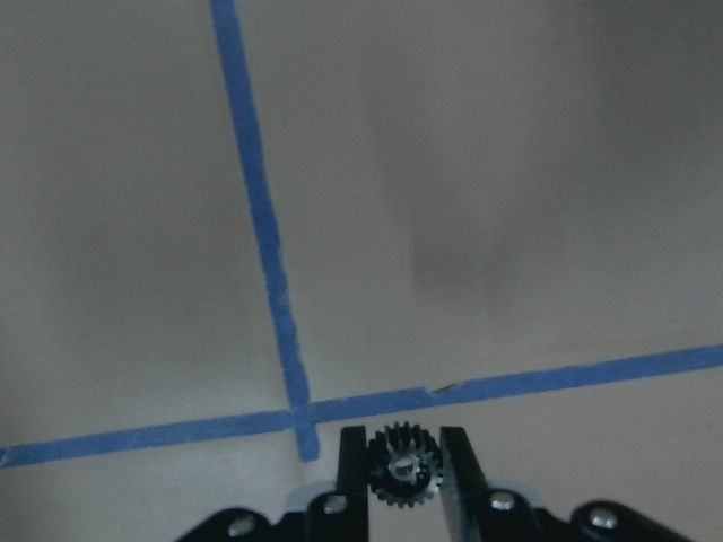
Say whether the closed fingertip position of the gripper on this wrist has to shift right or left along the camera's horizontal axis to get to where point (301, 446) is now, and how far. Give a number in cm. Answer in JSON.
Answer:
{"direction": "left", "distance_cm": 4.0}

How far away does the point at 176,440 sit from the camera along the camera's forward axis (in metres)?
0.235

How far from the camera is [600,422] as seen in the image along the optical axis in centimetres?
22.9

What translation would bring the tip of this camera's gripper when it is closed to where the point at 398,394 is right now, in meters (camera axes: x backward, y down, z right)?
(-0.069, -0.004, 0.003)

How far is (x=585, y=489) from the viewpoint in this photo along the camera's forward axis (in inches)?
9.24

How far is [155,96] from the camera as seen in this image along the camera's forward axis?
8.25 inches

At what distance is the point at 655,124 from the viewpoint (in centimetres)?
20.7

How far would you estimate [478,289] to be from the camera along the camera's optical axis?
22.0 cm

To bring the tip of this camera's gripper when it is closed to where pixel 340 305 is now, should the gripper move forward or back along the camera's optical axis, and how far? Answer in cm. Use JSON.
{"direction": "forward", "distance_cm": 6.3}

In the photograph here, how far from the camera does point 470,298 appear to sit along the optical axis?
0.725 feet

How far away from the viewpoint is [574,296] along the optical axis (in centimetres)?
22.0

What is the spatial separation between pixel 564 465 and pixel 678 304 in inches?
3.36

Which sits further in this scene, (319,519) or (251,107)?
(251,107)

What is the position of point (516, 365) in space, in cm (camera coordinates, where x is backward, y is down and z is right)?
(-22.5, 4.0, 6.6)

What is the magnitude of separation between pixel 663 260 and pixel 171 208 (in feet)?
0.671

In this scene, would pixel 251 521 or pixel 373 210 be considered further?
pixel 373 210

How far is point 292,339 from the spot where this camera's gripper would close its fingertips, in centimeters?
8.3

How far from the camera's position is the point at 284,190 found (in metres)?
0.215

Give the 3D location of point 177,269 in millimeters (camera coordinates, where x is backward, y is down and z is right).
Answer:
(-222, -1, -78)

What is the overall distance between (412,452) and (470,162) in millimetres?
119

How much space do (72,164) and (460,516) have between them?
0.199m

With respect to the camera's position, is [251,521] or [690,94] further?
[690,94]

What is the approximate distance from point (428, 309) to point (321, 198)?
0.065m

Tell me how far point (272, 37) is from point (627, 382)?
8.05 inches

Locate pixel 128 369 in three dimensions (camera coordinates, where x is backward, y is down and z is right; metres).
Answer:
(-0.230, 0.043, -0.103)
